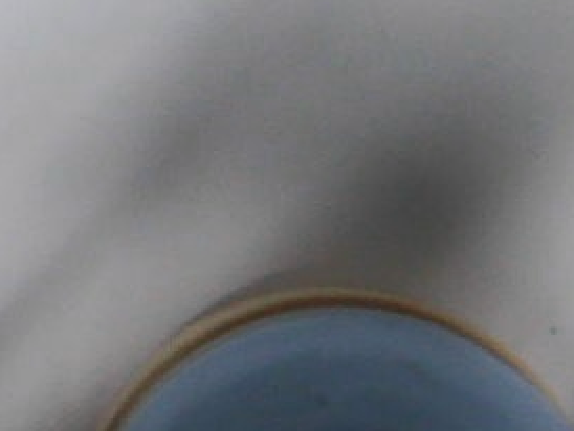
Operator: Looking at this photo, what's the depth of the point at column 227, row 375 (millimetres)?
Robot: 104 millimetres
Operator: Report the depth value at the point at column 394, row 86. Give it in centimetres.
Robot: 13.2 centimetres
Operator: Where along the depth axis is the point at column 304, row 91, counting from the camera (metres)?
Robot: 0.131 metres
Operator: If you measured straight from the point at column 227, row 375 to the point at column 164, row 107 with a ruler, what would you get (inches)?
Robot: 1.6 inches
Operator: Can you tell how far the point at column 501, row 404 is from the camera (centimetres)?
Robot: 10.0 centimetres
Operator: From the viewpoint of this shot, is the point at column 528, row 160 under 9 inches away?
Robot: yes
